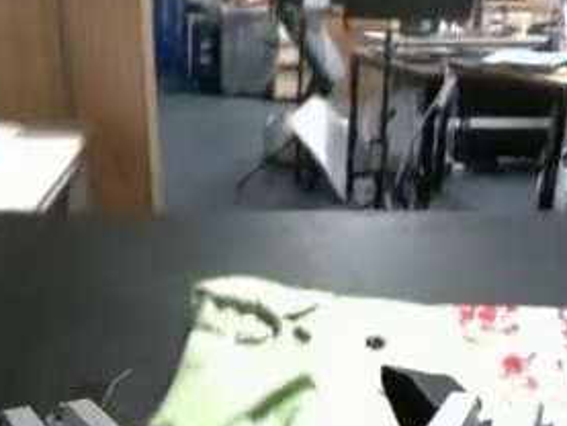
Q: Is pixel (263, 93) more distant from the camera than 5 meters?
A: Yes
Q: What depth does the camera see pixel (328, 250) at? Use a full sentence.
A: The depth of pixel (328, 250) is 65.7 centimeters.
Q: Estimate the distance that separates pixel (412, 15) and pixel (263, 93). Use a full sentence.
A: In the real scene, pixel (412, 15) and pixel (263, 93) are separated by 419.8 centimeters, point to point.
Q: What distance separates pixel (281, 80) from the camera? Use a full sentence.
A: Pixel (281, 80) appears at a camera distance of 627.2 centimeters.
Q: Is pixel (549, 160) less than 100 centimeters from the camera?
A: No
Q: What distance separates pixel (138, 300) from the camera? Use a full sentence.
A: The camera sees pixel (138, 300) at a depth of 54.4 centimeters.
